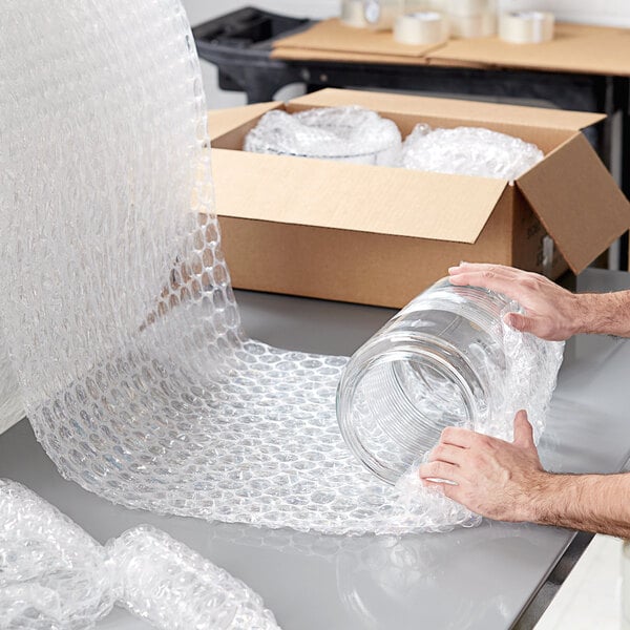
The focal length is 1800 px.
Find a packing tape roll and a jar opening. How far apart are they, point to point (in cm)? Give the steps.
Packing tape roll: at (526, 27), depth ≈ 339.9 cm
Jar opening: at (404, 405), depth ≈ 200.9 cm
Difference in the image plane ≈ 71.0 cm
Depth difference = 339.9 - 200.9 = 139.0 cm
Distance = √(difference in the image plane² + depth difference²) = √(71.0² + 139.0²) = 156.1 cm
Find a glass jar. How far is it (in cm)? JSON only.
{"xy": [423, 376], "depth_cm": 203.6}
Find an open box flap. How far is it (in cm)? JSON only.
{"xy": [454, 107], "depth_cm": 247.5}
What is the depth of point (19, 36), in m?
1.90
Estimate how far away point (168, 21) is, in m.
2.12
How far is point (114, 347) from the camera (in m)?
2.09
